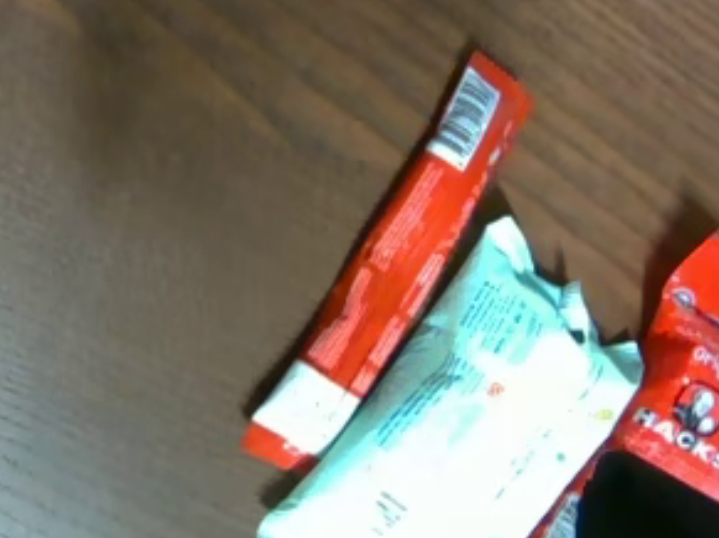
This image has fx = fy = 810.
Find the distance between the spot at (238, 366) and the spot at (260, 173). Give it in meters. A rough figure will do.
Around 0.06 meters.

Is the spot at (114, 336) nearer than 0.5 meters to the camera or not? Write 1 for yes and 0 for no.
1

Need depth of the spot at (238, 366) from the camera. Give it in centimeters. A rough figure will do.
Around 27 centimeters.

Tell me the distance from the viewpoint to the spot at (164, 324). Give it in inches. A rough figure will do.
Around 10 inches.

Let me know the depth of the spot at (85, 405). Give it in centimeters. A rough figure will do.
Around 25 centimeters.

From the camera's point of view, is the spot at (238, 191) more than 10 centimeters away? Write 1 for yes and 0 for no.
1

